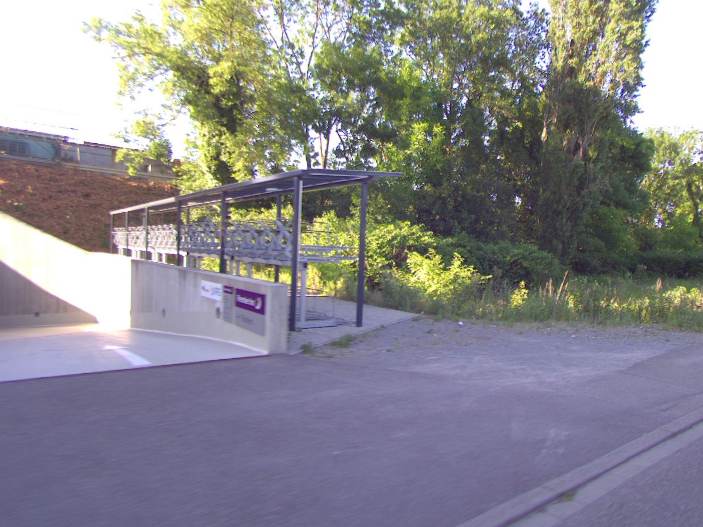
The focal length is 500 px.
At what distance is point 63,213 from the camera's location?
97.5 ft

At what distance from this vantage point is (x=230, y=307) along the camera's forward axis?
865 centimetres

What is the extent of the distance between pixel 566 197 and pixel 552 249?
3.76 metres

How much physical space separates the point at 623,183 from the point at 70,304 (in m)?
46.1

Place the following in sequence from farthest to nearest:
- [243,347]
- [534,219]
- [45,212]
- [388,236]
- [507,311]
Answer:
[534,219] > [45,212] > [388,236] > [507,311] > [243,347]

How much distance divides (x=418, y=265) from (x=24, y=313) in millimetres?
17190

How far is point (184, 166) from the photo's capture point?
111 feet

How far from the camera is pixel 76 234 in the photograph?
28.8m

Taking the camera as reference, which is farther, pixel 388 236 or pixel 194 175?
pixel 194 175

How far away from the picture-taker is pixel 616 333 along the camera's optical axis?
10.5 metres

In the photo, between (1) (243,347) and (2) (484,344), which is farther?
(2) (484,344)

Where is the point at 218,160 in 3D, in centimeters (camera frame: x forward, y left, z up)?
(2902, 745, 566)

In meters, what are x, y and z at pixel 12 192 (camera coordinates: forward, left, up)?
(29.53, 18.88, 3.84)

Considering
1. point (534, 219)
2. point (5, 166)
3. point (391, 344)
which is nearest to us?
point (391, 344)

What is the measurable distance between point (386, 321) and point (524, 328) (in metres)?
3.10

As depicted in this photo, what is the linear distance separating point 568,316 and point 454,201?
18.5 meters

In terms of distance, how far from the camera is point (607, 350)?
838 centimetres

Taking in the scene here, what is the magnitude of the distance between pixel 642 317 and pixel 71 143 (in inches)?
1494

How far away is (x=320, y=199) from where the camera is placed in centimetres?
3454

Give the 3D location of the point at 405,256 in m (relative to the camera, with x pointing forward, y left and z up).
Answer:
(23.23, -2.57, 0.31)

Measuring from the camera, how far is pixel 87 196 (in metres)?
32.2

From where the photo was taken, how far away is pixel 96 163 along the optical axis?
38202 mm

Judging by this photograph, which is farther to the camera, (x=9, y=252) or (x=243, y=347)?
(x=9, y=252)
